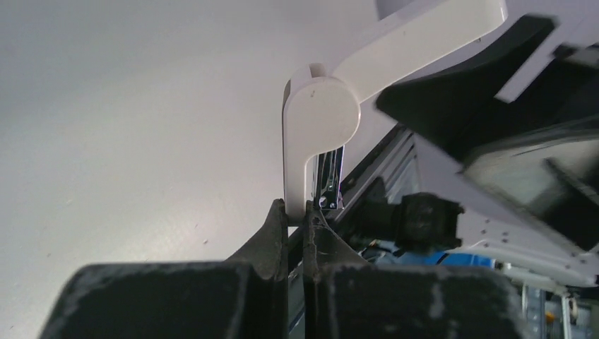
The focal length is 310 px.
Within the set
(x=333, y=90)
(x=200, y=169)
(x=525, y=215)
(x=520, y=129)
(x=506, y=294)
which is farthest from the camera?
(x=200, y=169)

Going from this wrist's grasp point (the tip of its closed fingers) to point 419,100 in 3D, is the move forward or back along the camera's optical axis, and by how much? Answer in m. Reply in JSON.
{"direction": "forward", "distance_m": 0.032}

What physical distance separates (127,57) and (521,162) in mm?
264

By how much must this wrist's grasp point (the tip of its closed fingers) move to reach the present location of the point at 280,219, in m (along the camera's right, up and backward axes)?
(-0.006, 0.000, 0.035)

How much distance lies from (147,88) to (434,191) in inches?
27.86

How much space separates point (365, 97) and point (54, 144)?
20.9 cm

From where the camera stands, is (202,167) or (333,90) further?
(202,167)

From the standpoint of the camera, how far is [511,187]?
124 mm

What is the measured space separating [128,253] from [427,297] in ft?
0.838

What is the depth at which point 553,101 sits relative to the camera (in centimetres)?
17.5

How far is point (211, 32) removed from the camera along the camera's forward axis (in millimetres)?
295

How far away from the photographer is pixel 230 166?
313 mm

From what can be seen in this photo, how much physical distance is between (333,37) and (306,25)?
7.1cm

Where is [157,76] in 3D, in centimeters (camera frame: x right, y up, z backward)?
(-12.0, 8.0, -25.3)

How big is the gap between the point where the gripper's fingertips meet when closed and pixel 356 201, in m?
0.368

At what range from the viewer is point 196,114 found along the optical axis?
28.1 cm

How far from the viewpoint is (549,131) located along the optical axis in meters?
0.118

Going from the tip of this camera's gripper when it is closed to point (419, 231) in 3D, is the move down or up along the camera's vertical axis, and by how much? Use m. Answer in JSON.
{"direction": "down", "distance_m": 0.064}

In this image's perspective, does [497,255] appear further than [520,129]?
Yes

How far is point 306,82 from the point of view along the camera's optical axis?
0.096 metres

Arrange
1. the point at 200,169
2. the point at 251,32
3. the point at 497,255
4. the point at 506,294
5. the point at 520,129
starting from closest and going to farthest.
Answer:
the point at 506,294
the point at 520,129
the point at 200,169
the point at 251,32
the point at 497,255

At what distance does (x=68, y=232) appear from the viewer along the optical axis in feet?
0.672

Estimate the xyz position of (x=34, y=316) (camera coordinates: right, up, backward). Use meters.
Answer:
(-0.169, -0.091, -0.191)

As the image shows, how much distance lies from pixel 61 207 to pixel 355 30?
0.489m

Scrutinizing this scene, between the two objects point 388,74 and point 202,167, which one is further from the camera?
point 202,167

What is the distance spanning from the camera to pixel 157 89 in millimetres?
253

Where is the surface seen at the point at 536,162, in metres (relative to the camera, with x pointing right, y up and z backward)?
(0.093, 0.004, -0.119)
